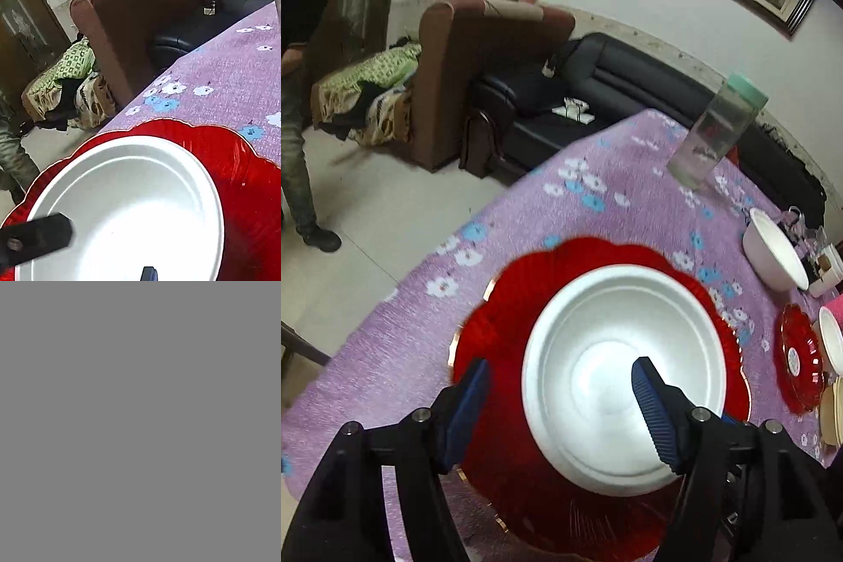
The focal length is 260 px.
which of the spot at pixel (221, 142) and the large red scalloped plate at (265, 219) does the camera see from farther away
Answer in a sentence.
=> The spot at pixel (221, 142) is further.
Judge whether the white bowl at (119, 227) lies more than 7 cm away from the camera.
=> yes
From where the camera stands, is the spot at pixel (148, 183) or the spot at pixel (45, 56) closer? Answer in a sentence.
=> That would be the spot at pixel (148, 183).
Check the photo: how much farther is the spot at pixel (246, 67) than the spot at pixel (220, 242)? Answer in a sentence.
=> I'd say 19.2 cm.
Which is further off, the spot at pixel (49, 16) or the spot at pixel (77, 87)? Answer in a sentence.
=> That would be the spot at pixel (49, 16).
